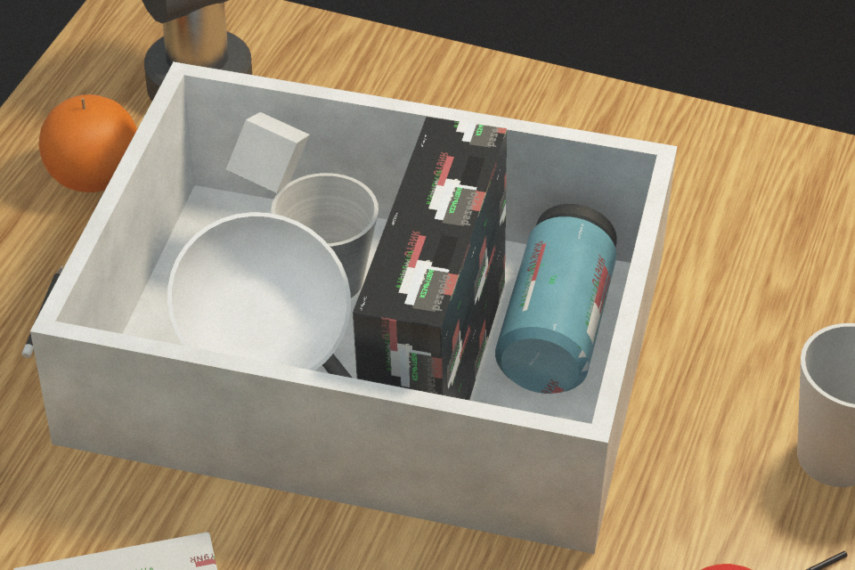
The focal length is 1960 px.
Q: What's the depth of the jar located at (x=557, y=300) in this frame (feet)? Reply in plain English.
A: The jar located at (x=557, y=300) is at a depth of 4.7 ft.
Q: closer one? the bowl located at (x=260, y=291) / the spot at (x=674, y=109)
Reply in plain English.
A: The bowl located at (x=260, y=291) and the spot at (x=674, y=109) differ in depth, and the closer of them is the bowl located at (x=260, y=291).
Q: How far away does the cube located at (x=267, y=151) sit from the point where this was shot (feet)? Reply in plain English.
A: In this image, the depth of the cube located at (x=267, y=151) is roughly 4.8 ft.
